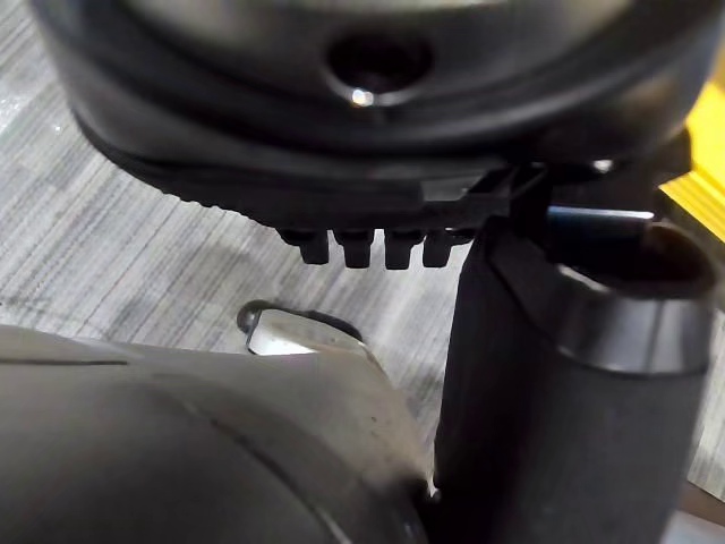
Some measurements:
[request] 0.06 m: is point (331, 219) farther than that from the camera? Return a boolean.
[reply] True
[request] Say how much deeper point (242, 360) sits than point (381, 205).
[reply] 0.060 m.
[request] Where along the depth axis is point (386, 198), counting from the camera?
[reply] 0.063 m.
[request] What distance separates point (344, 193) from point (108, 212)?
[reply] 0.635 m.
[request] Where along the depth axis is point (108, 212), counting from the camera?
[reply] 0.529 m.
[request] For this image, is point (344, 193) less than 0.03 m away from the camera? Return a boolean.
[reply] False
[request] depth of point (153, 394)
[reply] 0.071 m.
[request] Distance, point (242, 360) to point (331, 219)?
[reply] 0.077 m.
